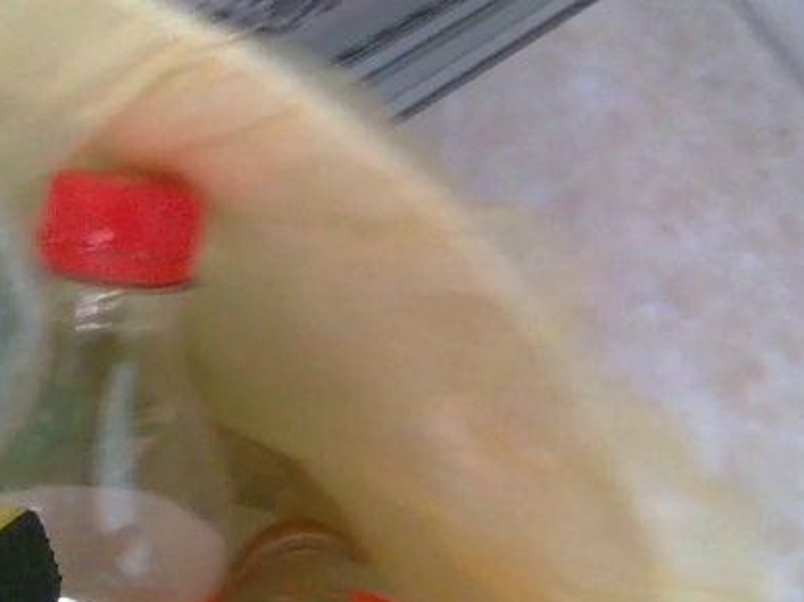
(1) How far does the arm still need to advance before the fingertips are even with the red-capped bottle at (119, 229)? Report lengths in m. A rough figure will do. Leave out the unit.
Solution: 0.07
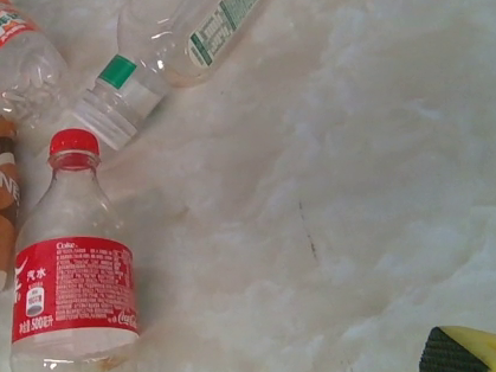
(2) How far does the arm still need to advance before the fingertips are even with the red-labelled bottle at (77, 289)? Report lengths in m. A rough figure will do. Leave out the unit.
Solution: 0.11
